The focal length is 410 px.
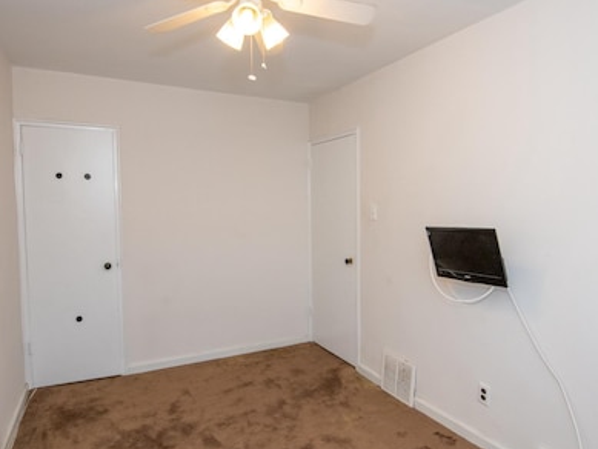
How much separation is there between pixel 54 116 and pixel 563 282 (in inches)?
145

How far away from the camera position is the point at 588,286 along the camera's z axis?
1.86 metres

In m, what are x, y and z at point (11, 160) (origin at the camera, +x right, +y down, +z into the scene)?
(-2.09, -0.46, 3.15)

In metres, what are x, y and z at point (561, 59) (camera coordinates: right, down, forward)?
(1.28, -0.80, 1.95)

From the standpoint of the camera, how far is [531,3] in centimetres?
207

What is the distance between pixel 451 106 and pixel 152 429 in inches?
112

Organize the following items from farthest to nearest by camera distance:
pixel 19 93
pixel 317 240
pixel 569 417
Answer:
pixel 317 240 → pixel 19 93 → pixel 569 417

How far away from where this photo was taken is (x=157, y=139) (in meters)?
3.68

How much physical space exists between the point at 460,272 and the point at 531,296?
386 millimetres

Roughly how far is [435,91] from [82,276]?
10.1 ft

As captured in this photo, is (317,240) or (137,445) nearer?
(137,445)

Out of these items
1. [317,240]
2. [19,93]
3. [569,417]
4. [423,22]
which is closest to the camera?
[569,417]

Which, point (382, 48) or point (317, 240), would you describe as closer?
point (382, 48)

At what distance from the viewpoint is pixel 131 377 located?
3587mm

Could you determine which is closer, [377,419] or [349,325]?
[377,419]

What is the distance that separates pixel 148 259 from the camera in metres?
3.69

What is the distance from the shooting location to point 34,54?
2978mm

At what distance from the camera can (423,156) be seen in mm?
2801

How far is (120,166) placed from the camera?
3.57 m

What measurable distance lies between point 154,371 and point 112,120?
85.9 inches

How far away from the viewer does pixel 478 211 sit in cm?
240

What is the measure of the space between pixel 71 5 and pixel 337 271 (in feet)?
9.08

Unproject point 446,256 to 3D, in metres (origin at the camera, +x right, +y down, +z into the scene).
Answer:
(0.89, 0.19, 2.44)
